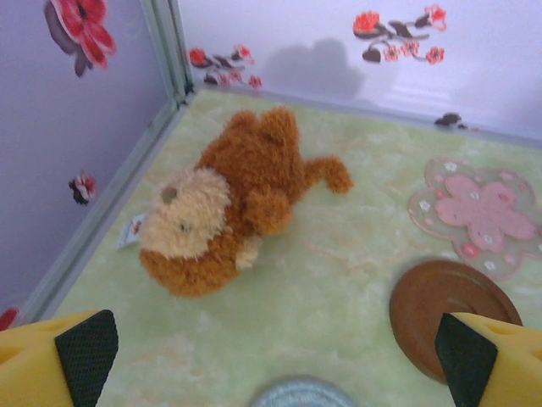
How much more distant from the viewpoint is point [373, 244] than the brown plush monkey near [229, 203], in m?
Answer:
roughly 0.070 meters
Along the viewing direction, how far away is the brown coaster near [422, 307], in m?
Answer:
roughly 0.293 meters
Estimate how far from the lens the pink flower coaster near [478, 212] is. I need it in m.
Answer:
roughly 0.362 meters
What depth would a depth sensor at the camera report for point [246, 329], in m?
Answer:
roughly 0.289 meters
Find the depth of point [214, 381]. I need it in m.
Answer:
roughly 0.265 meters
